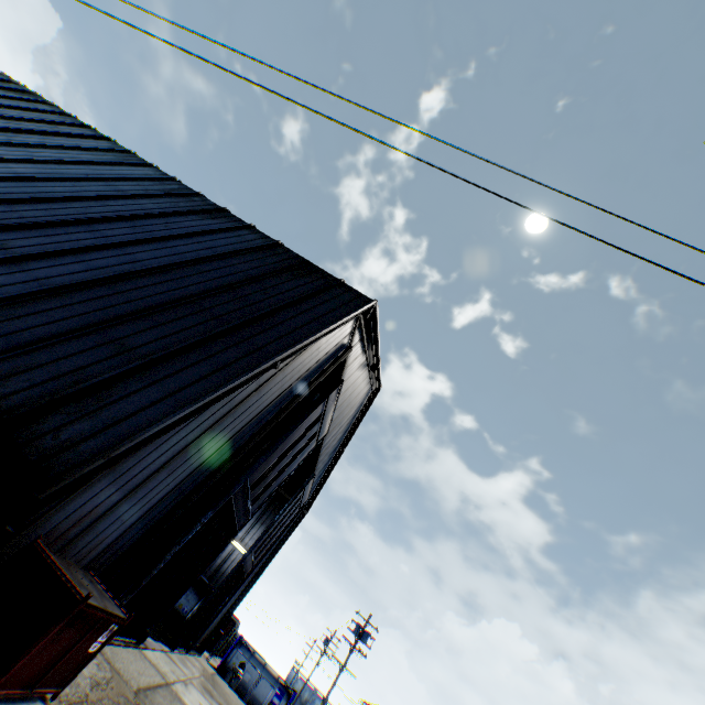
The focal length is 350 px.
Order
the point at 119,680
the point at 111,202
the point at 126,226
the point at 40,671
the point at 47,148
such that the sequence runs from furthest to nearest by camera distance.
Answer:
the point at 47,148, the point at 111,202, the point at 126,226, the point at 119,680, the point at 40,671

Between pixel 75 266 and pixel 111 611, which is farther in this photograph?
pixel 75 266

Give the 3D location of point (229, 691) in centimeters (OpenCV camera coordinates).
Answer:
(-756, 2084, 2169)

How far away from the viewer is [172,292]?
885 centimetres

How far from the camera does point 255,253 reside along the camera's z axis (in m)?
11.9

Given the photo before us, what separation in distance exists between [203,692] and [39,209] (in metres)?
18.9

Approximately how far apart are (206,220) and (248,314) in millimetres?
5680

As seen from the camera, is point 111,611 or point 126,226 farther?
point 126,226

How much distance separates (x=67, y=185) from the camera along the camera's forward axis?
11.3 meters

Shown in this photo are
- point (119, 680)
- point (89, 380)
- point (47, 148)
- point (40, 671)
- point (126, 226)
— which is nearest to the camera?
point (40, 671)

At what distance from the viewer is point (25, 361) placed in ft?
19.9

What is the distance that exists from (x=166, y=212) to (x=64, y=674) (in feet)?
38.7

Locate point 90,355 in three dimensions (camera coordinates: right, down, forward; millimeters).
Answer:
(-4908, 52, 6613)

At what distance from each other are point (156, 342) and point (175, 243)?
4.69 m

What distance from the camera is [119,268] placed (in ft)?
29.2

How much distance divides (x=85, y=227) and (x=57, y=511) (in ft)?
25.9

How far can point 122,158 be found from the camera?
1463 centimetres

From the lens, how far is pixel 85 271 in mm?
8391

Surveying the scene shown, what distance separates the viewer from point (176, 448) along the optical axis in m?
7.41

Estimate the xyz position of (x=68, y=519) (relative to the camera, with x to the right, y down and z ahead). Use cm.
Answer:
(-471, 277, 585)

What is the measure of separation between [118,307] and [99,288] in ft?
2.80

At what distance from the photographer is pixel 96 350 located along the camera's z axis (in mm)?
6734

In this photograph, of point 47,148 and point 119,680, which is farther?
point 47,148
